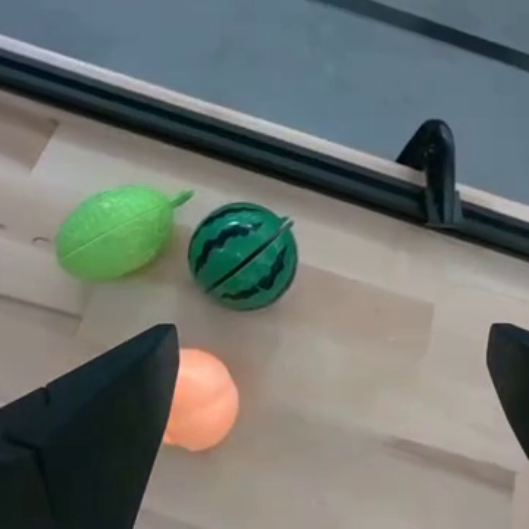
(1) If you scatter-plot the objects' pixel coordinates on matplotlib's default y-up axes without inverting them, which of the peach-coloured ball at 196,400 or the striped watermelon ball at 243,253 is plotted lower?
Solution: The striped watermelon ball.
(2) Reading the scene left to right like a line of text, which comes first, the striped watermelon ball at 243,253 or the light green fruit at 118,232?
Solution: The light green fruit.
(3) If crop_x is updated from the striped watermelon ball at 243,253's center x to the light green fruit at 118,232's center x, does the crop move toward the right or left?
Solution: Left.
